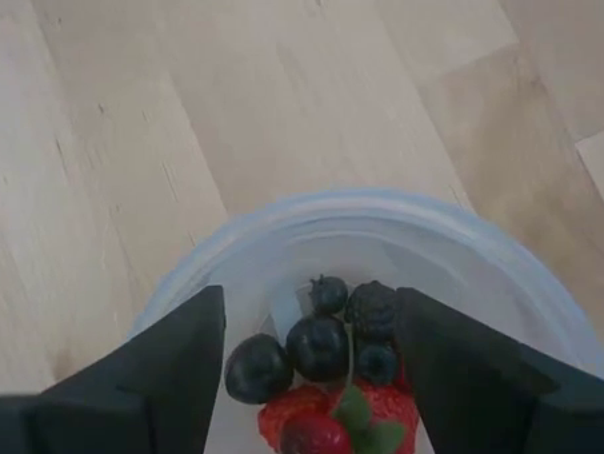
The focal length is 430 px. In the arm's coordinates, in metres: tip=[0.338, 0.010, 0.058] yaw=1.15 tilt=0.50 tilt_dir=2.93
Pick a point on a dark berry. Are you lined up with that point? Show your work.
Dark berry: pixel (259, 371)
Going straight down, the gripper lands at: (321, 307)
Gap right in the image ≈ -0.020 m
Gap up in the image ≈ -0.021 m
Image right, in the arm's axes = (cos(yaw), sin(yaw)) = (cos(1.15), sin(1.15)) = (0.408, 0.913)
Image up, in the arm's axes = (-sin(yaw), cos(yaw)) = (-0.913, 0.408)
Move = gap right × image right + gap up × image up = -0.020 × (0.408, 0.913) + (-0.021) × (-0.913, 0.408) = (0.011, -0.027) m
Goal = tip + move = (0.338, 0.010) + (0.011, -0.027) = (0.349, -0.017) m
Distance to move = √(0.011² + (-0.027)²) = 0.029 m
Lined up (within 0.02 m)? 0.029 ≥ 0.02, so no
